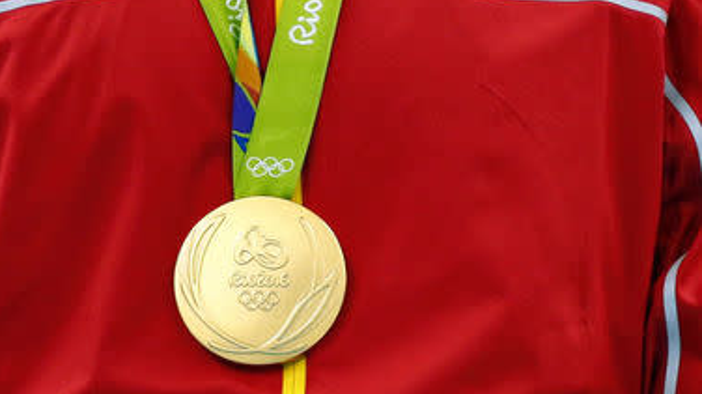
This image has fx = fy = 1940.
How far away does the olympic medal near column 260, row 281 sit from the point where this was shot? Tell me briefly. It's about 95.9 centimetres away.
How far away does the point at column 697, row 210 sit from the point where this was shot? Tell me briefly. It's about 103.7 centimetres away.
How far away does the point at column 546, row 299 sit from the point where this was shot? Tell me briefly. It's about 99.0 centimetres away.
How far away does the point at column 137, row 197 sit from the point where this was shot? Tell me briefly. It's about 97.8 centimetres away.
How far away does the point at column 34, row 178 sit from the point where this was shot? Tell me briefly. It's about 98.4 centimetres away.
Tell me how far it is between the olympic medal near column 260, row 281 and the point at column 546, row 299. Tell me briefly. Around 14.9 centimetres, point to point.
